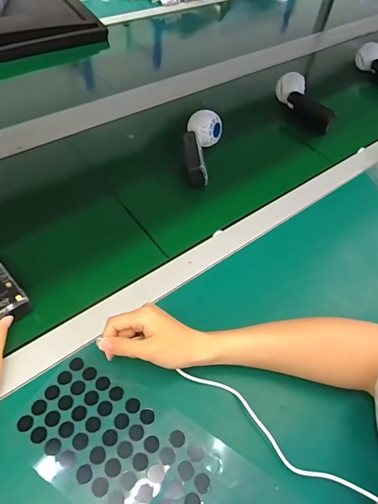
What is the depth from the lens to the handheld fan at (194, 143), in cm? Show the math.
Edge pixels: (212, 110), (190, 186)
Real size across the view: about 14.1 cm
Apparent size = sqrt((212 - 190)^2 + (186 - 110)^2) = 79 px
Focal length: about 350 px
Distance = focal length * real size / apparent size = 350 * 14.1 / 79 = 62.5 cm
